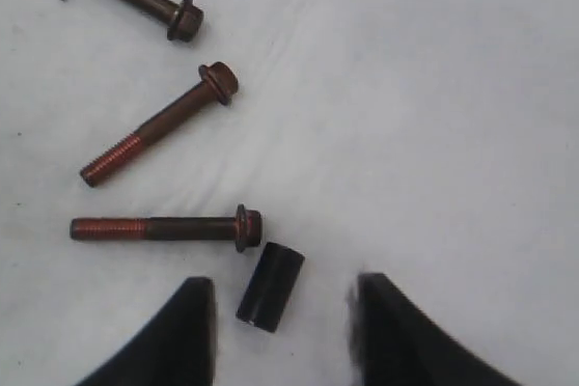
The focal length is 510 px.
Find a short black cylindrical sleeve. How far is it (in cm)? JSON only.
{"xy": [270, 285], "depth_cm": 20.9}
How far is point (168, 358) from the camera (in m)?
0.082
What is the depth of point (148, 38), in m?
0.224
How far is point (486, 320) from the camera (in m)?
0.249
